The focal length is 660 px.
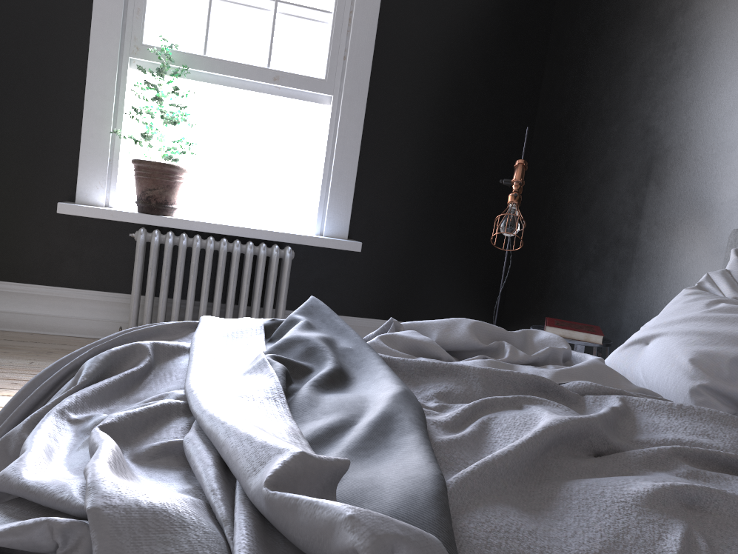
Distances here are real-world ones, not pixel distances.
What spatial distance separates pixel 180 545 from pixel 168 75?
3.94 meters

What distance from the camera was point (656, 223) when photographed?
12.0 ft

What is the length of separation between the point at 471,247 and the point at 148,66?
105 inches

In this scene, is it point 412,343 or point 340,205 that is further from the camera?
point 340,205

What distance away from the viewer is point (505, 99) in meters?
5.08

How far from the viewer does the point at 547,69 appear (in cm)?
508

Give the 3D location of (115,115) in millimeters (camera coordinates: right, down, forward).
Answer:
(-1670, -1063, 4343)

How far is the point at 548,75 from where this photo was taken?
5.04m

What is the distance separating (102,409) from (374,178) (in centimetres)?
364

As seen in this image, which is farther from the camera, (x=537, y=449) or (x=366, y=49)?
(x=366, y=49)

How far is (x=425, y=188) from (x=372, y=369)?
346 centimetres

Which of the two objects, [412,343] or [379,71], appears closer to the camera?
[412,343]

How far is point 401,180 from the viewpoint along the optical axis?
496 centimetres

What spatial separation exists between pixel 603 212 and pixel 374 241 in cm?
166

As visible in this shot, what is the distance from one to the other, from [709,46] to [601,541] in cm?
319

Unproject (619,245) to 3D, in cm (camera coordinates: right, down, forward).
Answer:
(151, -19, 394)

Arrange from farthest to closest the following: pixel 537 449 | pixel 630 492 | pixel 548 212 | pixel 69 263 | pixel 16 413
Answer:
pixel 548 212 → pixel 69 263 → pixel 16 413 → pixel 537 449 → pixel 630 492

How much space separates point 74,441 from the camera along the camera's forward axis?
4.26 feet

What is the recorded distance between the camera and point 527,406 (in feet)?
5.44

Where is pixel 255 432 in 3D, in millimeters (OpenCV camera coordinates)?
(-181, 246, 1036)

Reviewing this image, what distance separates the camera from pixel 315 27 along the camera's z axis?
4584 mm

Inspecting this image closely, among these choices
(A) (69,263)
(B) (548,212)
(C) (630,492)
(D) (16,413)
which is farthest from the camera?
(B) (548,212)

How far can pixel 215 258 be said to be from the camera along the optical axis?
4.71 meters
